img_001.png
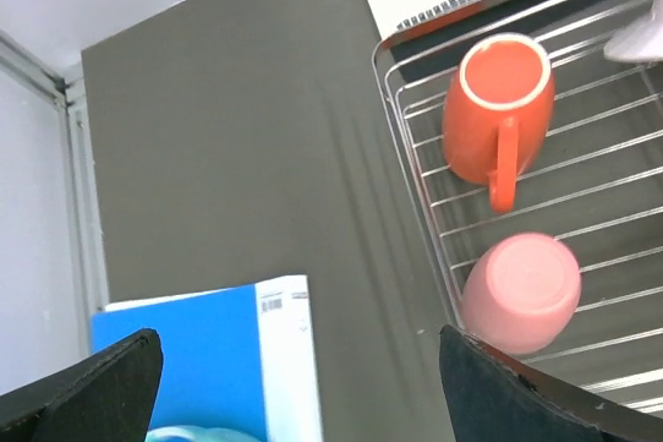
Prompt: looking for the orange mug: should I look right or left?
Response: right

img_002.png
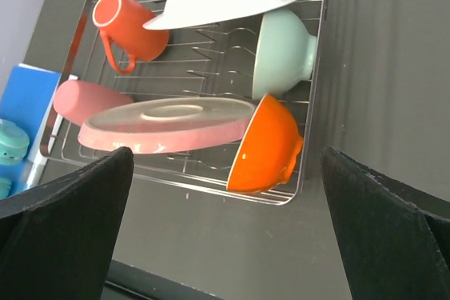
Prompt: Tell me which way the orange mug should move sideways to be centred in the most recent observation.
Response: right

